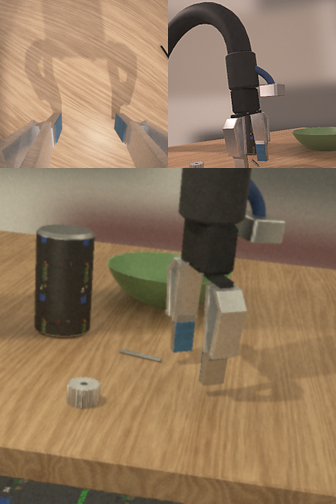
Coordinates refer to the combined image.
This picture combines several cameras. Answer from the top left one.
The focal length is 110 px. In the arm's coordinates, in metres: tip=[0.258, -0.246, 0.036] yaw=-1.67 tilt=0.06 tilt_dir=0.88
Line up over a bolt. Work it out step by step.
Bolt: pixel (166, 54)
Going straight down, the gripper lands at: (88, 117)
Error right in the picture ≈ 0.124 m
Error up in the picture ≈ 0.097 m
Picture right, in the arm's axes = (cos(yaw), sin(yaw)) = (cos(-1.67), sin(-1.67)) = (-0.099, -0.995)
Picture up, in the arm's axes = (-sin(yaw), cos(yaw)) = (0.995, -0.099)
Move = error right × picture right + error up × picture up = 0.124 × (-0.099, -0.995) + 0.097 × (0.995, -0.099) = (0.084, -0.133) m
New position = tip + move = (0.258, -0.246) + (0.084, -0.133) = (0.342, -0.379) m
Distance to move = √(0.084² + (-0.133)²) = 0.157 m
Lined up before moving (within 0.02 m)? 0.157 ≥ 0.02, so no
